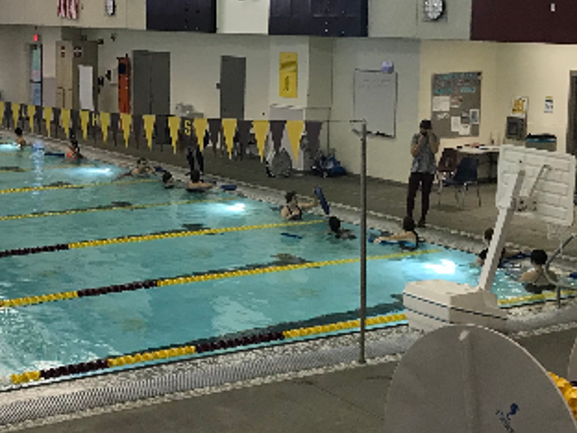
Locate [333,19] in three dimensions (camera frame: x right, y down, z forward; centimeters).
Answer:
(76, -328, 2033)

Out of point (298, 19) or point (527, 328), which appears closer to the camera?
point (527, 328)

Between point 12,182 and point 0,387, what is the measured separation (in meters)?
11.8

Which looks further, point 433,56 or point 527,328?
point 433,56

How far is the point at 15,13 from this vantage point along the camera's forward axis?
31866mm

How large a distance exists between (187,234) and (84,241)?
1411 mm

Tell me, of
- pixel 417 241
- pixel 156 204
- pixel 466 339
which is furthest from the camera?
pixel 156 204

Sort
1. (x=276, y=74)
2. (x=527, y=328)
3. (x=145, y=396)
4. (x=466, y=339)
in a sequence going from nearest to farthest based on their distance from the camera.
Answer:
(x=466, y=339) < (x=145, y=396) < (x=527, y=328) < (x=276, y=74)

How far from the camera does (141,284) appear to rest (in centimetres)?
1307

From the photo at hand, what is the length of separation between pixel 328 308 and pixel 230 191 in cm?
753

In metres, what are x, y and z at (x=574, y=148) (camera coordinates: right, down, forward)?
(4.52, -1.06, 19.06)

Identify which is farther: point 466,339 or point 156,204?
point 156,204

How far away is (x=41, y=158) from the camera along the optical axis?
2383cm

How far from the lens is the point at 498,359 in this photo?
535cm

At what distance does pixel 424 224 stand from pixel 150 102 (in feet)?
43.8

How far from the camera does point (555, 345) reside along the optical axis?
1022 centimetres

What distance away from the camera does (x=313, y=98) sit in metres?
21.9

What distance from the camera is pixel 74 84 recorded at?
3127 cm

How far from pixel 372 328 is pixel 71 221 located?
7.00 metres

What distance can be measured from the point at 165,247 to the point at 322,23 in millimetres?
6834

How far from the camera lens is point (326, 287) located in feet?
43.0

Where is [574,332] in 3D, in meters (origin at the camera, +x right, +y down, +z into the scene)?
(2.56, 1.03, 10.70)

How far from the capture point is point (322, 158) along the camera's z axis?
21522mm
